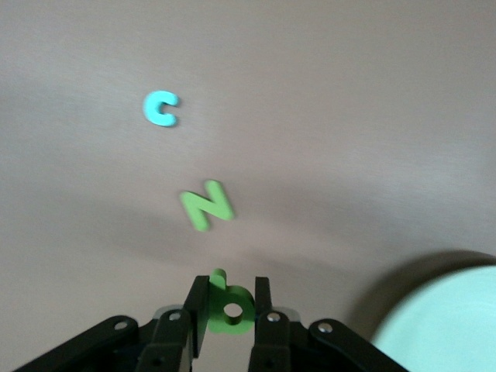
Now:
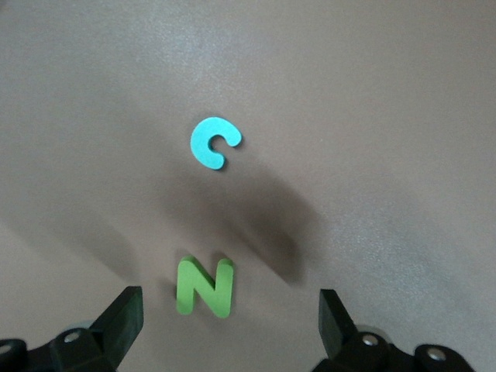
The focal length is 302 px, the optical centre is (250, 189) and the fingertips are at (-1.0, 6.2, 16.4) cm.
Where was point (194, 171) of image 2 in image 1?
[159, 134]
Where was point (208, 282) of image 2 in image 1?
[207, 200]
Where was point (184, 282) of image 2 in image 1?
[190, 208]
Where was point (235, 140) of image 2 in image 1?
[175, 101]
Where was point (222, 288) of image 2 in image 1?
[218, 199]
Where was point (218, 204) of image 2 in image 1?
[185, 147]
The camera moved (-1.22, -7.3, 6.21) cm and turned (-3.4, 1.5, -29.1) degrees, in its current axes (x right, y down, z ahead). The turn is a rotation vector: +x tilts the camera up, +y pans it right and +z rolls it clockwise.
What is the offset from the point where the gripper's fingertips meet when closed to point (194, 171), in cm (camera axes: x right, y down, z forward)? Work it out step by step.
Match in image 1: (159, 134)
Lens distortion: small
Without the rotation = (159, 134) rotated by (3.4, -1.5, 29.1) degrees = (193, 75)
Parallax in y = 75 − 171 = -96 px
Pixels from centre = 75 − 189 = -114 px
Depth = (focal length × move down − pixels from centre × move ahead) / parallax = (302 × (-7.3) − (-114) × 6.21) / (-96) = (-2204.6 − (-707.94)) / (-96) = -1496.66 / (-96) = 15.6 cm
Right of the camera = (x − centre x) × depth / focal length = (194 − 250) × 15.6 / 302 = -2.9 cm
Down from the camera = (y − centre y) × depth / focal length = (171 − 189) × 15.6 / 302 = -0.9 cm
From the fingertips = (right, down, depth) − fingertips = (-2.9, -0.9, 15.6) − (-1.0, 6.2, 16.4) = (-1.9, -7.1, -0.8) cm
Between the fingers? no
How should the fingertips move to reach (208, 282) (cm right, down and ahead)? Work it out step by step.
Match in image 1: (207, 200)
Lens distortion: small
Without the rotation = (207, 200) rotated by (3.4, -1.5, 29.1) degrees = (204, 158)
Parallax in y = 158 − 282 = -124 px
Pixels from centre = 158 − 189 = -31 px
Depth = (focal length × move down − pixels from centre × move ahead) / parallax = (302 × (-7.3) − (-31) × 6.21) / (-124) = (-2204.6 − (-192.51)) / (-124) = -2012.09 / (-124) = 16.2 cm
Right of the camera = (x − centre x) × depth / focal length = (208 − 250) × 16.2 / 302 = -2.3 cm
Down from the camera = (y − centre y) × depth / focal length = (282 − 189) × 16.2 / 302 = 5.0 cm
From the fingertips = (right, down, depth) − fingertips = (-2.3, 5.0, 16.2) − (-1.0, 6.2, 16.4) = (-1.3, -1.2, -0.2) cm
Between the fingers? maybe
